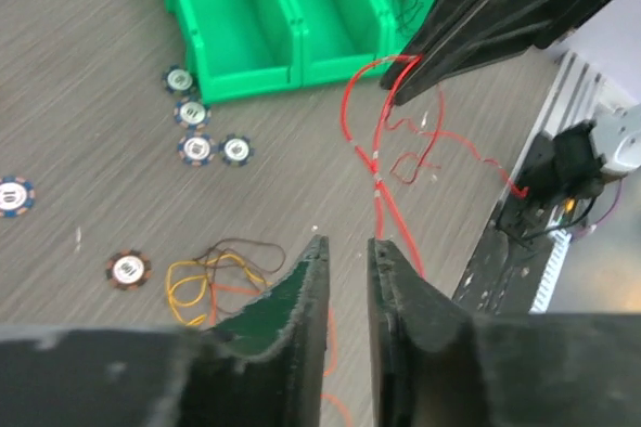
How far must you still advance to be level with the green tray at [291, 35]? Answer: 40.1 centimeters
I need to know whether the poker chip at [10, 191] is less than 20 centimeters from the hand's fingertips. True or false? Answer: False
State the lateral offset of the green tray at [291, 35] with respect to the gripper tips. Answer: Left: 7.9 centimeters
